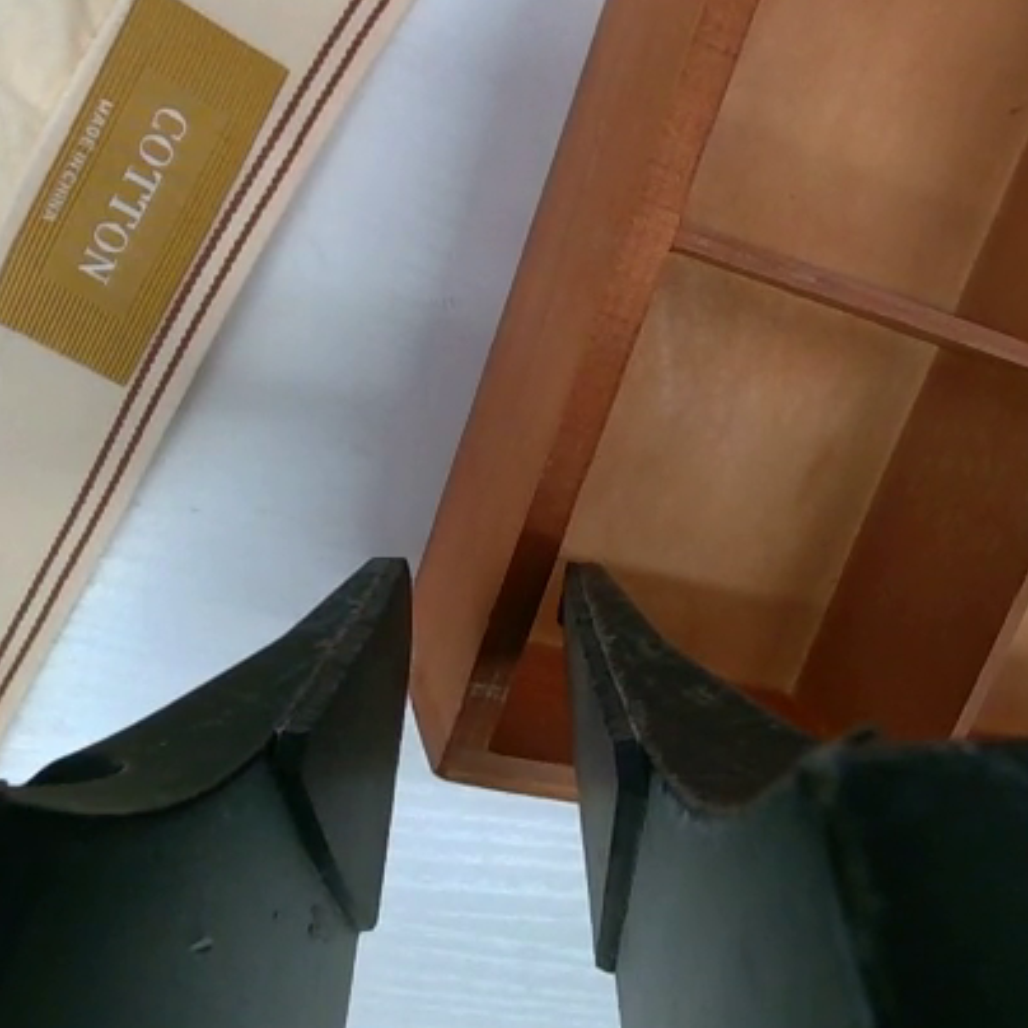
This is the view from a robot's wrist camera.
Give the position of the gold label in the camera frame (x right, y down, z forward), in millimeters. -> (-58, -44, 147)
